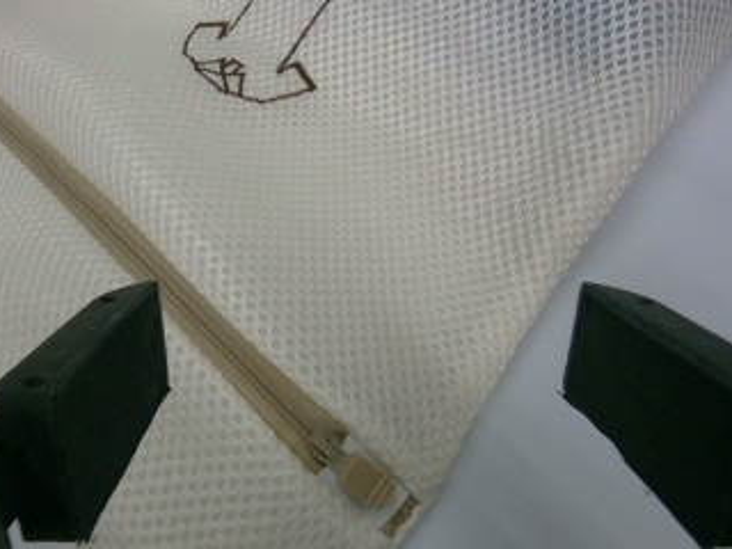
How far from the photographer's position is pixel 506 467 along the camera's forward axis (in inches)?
6.01

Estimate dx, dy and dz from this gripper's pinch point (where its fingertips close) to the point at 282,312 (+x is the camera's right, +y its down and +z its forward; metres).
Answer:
(-0.026, 0.006, 0.046)

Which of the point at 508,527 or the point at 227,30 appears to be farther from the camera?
the point at 227,30

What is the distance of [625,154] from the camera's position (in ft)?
0.578

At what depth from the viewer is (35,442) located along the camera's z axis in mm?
55

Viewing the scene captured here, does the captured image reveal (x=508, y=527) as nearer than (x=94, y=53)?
Yes

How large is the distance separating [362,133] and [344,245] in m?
0.048

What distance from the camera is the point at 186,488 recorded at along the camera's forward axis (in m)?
0.139

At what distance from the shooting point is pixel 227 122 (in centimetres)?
18.7

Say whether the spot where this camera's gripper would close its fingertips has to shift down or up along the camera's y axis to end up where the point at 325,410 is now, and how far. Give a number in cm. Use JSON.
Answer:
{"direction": "down", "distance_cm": 3.4}

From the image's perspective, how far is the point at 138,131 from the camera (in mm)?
181

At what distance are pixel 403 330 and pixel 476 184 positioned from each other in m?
0.061

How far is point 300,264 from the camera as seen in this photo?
16.6 cm

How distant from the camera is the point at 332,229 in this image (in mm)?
172

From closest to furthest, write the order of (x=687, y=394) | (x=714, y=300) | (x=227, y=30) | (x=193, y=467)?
(x=687, y=394) < (x=193, y=467) < (x=714, y=300) < (x=227, y=30)

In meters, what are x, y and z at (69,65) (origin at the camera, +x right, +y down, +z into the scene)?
(-0.122, -0.086, 0.193)

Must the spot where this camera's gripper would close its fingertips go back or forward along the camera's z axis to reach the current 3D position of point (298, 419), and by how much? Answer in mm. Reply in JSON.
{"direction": "forward", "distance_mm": 33}

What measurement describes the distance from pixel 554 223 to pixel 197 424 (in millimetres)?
131

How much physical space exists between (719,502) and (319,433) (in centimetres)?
9.6

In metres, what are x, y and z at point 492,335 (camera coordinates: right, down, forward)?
(0.040, 0.019, 0.161)

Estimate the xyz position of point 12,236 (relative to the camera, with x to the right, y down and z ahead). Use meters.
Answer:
(-0.126, -0.013, 0.166)

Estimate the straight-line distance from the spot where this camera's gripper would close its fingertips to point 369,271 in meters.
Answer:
0.055

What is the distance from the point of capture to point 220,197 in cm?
17.3

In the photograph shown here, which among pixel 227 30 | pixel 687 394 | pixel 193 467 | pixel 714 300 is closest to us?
pixel 687 394

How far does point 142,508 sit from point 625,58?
21.4 centimetres

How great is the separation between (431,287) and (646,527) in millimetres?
91

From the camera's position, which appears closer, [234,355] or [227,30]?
[234,355]
